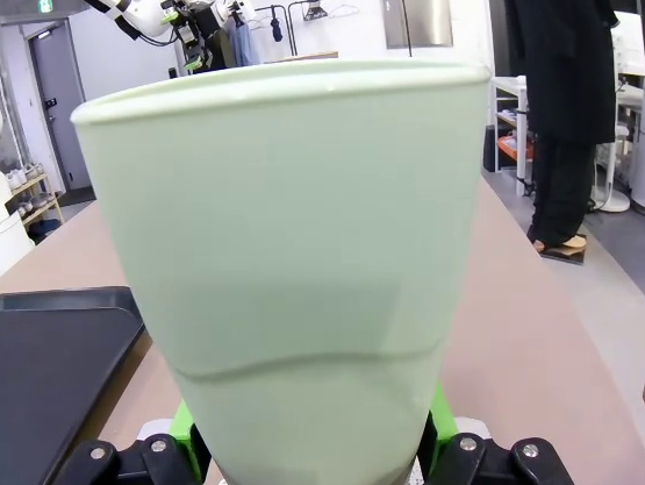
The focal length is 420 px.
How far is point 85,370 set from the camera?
0.779 ft

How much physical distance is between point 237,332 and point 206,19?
29.25 inches

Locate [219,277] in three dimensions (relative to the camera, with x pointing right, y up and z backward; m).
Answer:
(-0.016, -0.005, -0.063)

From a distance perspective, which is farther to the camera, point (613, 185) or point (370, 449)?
point (613, 185)

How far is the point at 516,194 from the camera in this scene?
2563mm

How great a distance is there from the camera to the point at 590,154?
1.659 meters

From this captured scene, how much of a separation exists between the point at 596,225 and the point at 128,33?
2435 mm

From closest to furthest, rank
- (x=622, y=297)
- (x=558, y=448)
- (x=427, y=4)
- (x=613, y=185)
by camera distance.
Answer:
(x=558, y=448) → (x=622, y=297) → (x=613, y=185) → (x=427, y=4)

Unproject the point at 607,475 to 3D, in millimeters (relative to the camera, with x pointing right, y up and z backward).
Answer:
(126, -98, -133)

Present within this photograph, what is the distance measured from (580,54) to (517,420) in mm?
1774

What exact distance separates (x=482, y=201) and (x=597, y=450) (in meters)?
0.297

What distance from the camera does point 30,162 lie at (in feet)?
9.777

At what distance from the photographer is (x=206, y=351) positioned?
7.2cm

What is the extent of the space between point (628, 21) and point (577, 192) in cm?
128.7

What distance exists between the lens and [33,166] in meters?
2.811

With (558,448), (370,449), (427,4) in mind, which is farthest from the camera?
(427,4)

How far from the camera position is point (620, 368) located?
1187 millimetres

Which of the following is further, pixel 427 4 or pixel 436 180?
pixel 427 4

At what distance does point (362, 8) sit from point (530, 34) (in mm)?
2119

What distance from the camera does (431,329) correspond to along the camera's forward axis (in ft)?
0.258

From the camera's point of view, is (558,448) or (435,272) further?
(558,448)

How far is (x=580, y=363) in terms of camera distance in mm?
197

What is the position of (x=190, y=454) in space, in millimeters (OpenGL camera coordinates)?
(-35, -55, -97)
